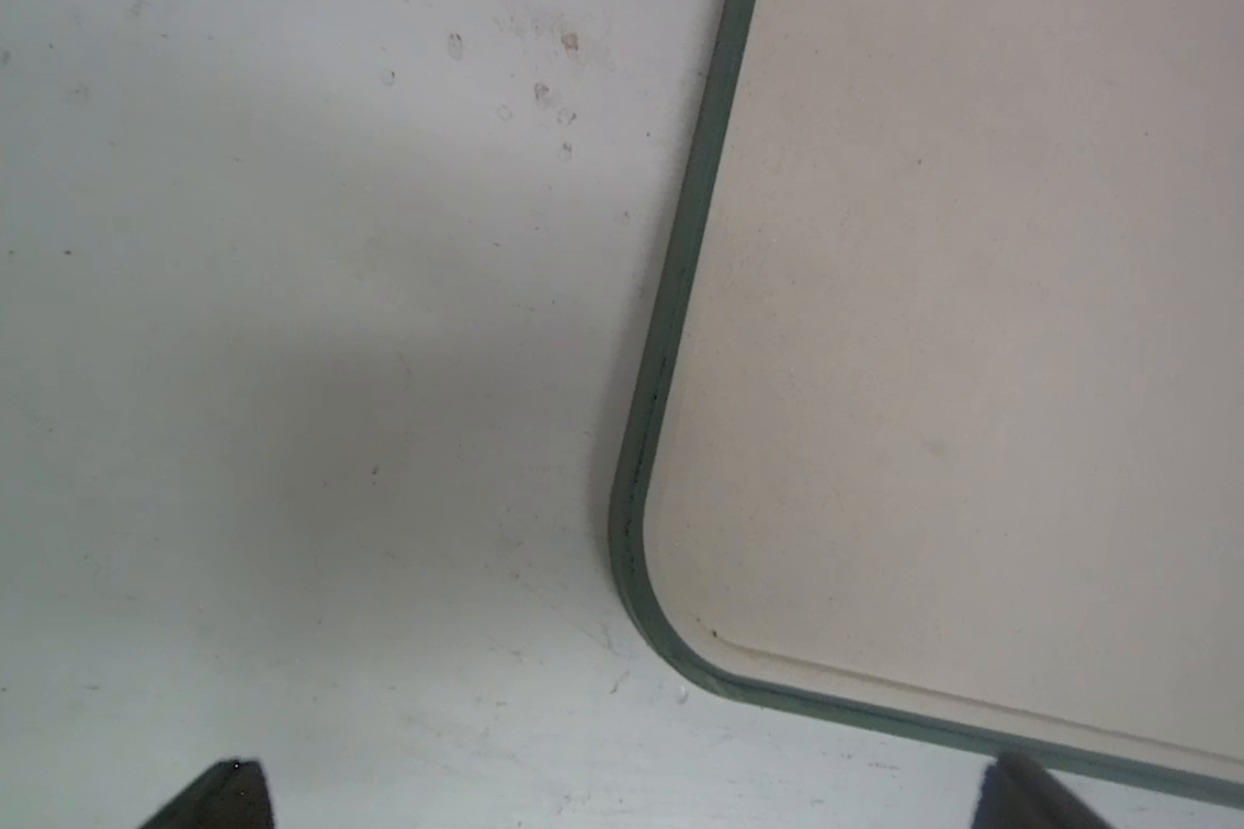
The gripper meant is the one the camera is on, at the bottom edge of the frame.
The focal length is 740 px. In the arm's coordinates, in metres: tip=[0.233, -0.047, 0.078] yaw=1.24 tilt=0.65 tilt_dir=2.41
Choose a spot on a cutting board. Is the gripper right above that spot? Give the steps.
Cutting board: at (1153, 440)
Spot straight below the gripper: (540, 658)
Gap right in the picture ≈ 0.174 m
Gap up in the picture ≈ 0.045 m
Picture right, in the arm's axes = (cos(yaw), sin(yaw)) = (cos(1.24), sin(1.24)) = (0.325, 0.946)
Picture up, in the arm's axes = (-sin(yaw), cos(yaw)) = (-0.946, 0.325)
Move = gap right × picture right + gap up × picture up = 0.174 × (0.325, 0.946) + 0.045 × (-0.946, 0.325) = (0.014, 0.179) m
New position = tip + move = (0.233, -0.047) + (0.014, 0.179) = (0.247, 0.132) m
Length of the move = √(0.014² + 0.179²) = 0.180 m
Lined up (within 0.02 m)? 0.180 ≥ 0.02, so no
